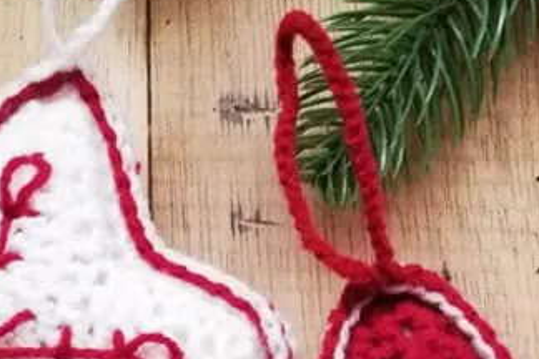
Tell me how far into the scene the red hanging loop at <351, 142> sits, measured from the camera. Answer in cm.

39.6cm

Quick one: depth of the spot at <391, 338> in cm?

40.1cm

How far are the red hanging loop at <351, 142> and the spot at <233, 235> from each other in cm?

3.9cm

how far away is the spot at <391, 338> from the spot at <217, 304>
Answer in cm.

3.3cm

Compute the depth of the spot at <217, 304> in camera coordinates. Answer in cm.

40.4cm

